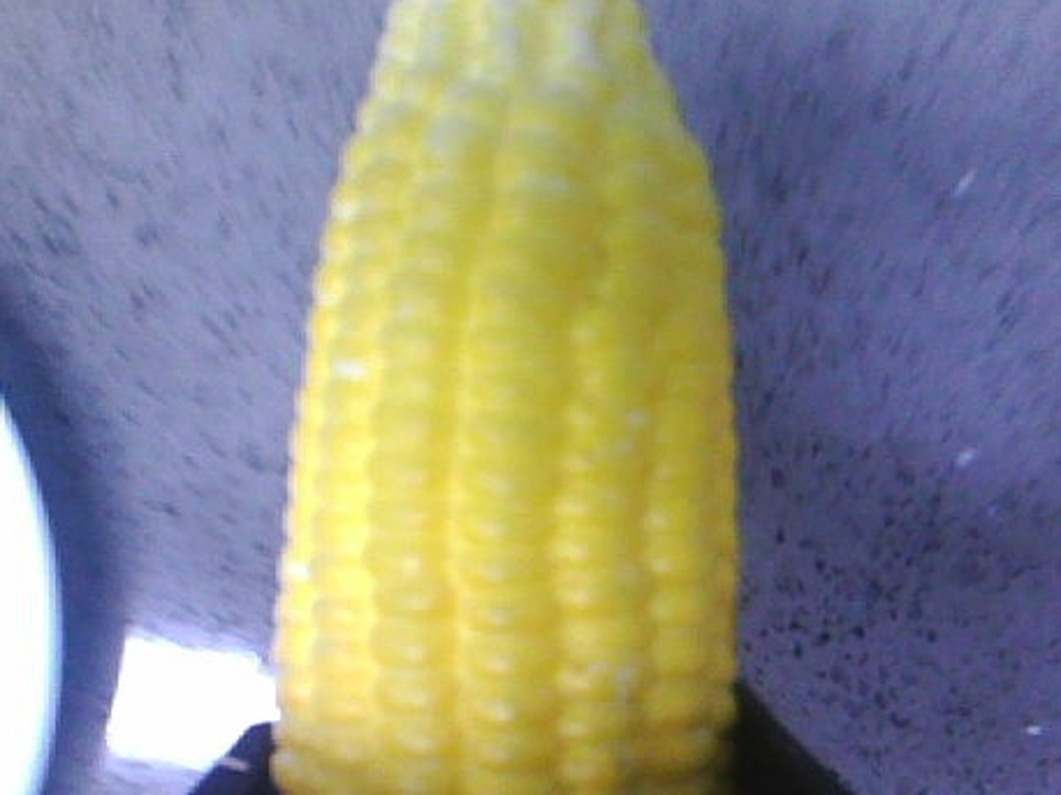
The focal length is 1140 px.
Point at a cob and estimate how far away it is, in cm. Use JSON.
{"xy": [503, 650], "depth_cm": 8.6}
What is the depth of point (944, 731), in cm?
22.2
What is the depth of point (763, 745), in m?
0.09
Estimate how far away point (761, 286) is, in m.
0.22
